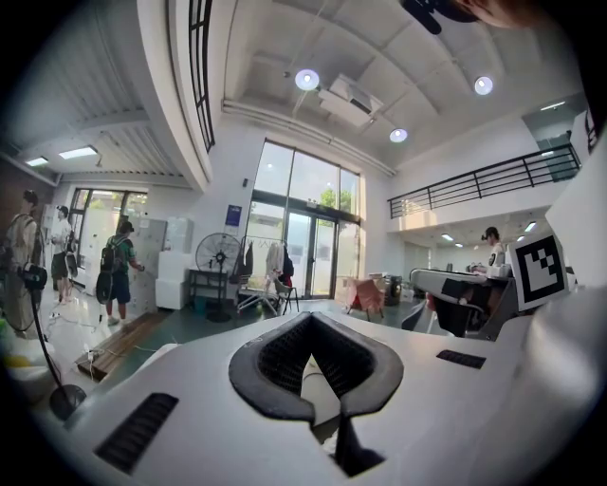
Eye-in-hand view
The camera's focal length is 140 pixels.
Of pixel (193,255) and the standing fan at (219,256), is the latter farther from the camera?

no

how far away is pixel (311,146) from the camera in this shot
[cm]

385 cm

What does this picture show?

A fisheye view of a bright, high-ceilinged room with a padded black headrest-shaped opening on a pale surface in front, and several people standing in the background.

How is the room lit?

Daylight and ceiling lights

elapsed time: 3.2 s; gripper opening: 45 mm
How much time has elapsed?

The elapsed time is 3.2 s.

